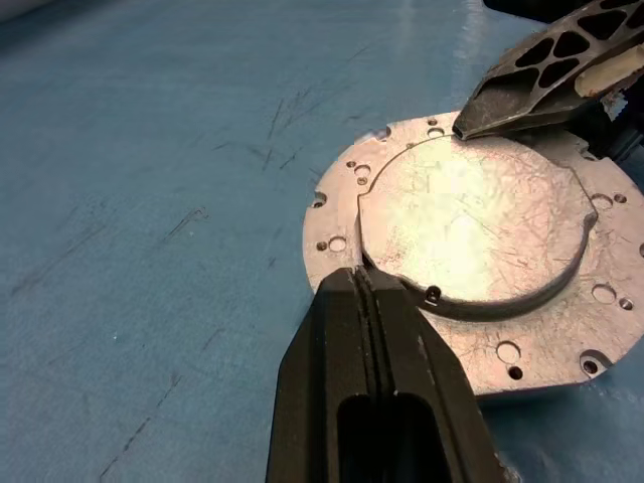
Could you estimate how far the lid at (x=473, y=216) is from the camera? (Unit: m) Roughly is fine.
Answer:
~0.11 m
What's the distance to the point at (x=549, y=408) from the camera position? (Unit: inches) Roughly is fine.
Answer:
~4 in
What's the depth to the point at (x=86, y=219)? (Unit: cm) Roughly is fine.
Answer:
~19 cm
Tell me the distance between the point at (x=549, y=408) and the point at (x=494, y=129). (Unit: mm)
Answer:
~86 mm
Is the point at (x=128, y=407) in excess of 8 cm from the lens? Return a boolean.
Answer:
true
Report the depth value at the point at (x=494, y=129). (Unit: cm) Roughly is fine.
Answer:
~13 cm
